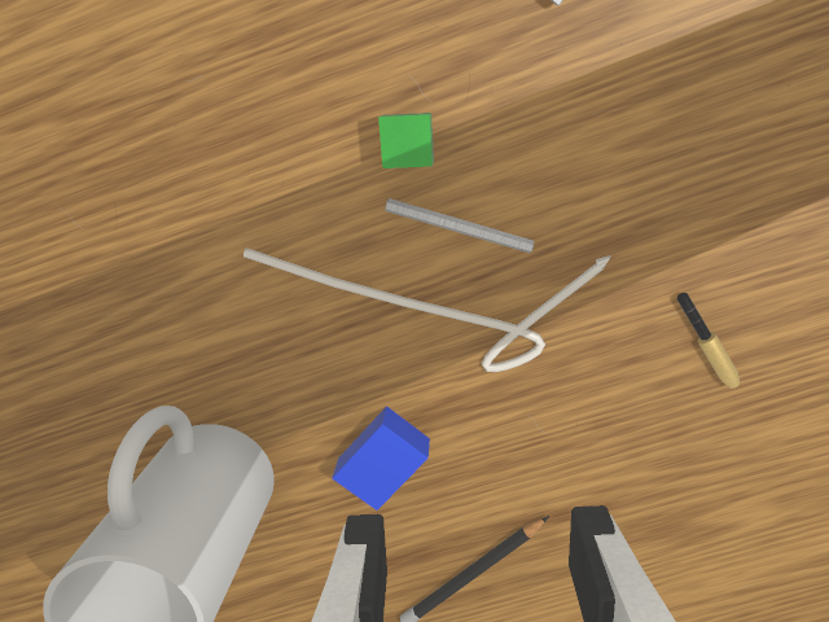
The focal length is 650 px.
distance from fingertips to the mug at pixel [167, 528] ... 233mm
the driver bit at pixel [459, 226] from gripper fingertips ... 237mm
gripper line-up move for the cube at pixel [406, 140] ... left by 20mm, up by 47mm
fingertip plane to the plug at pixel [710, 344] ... 225mm
